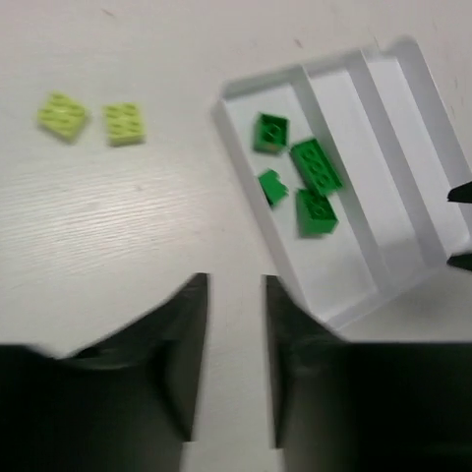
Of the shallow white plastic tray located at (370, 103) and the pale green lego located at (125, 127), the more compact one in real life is the pale green lego.
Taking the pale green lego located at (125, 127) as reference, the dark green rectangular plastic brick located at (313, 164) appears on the right side in the photo.
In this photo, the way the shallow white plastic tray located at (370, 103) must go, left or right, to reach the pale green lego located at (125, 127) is left.
